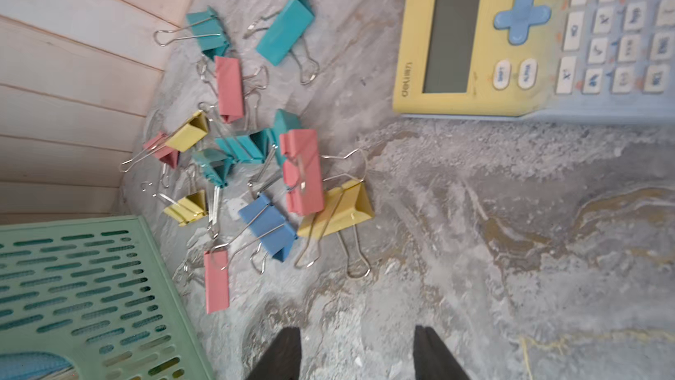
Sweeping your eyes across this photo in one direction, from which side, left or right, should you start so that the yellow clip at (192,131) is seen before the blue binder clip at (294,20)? left
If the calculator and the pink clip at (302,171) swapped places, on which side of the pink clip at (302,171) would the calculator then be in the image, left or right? left
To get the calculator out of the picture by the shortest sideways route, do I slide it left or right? right
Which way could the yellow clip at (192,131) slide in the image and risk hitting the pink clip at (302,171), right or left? right
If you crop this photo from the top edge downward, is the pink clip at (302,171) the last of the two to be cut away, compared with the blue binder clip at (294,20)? yes
